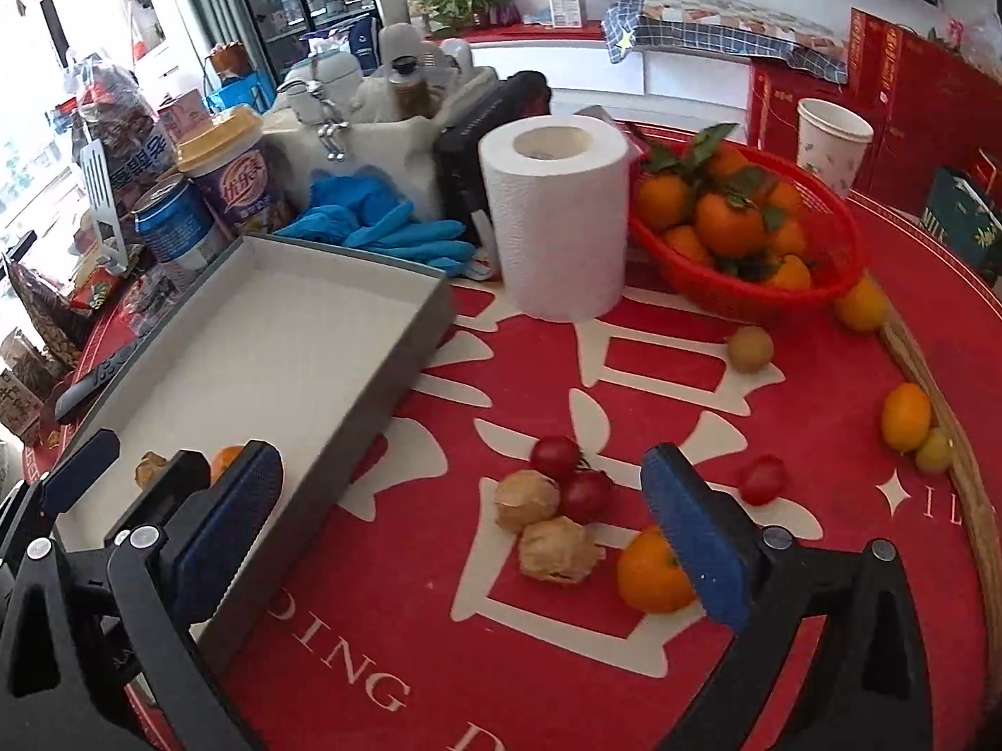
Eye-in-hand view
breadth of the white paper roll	70 millimeters
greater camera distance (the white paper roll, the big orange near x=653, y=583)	The white paper roll
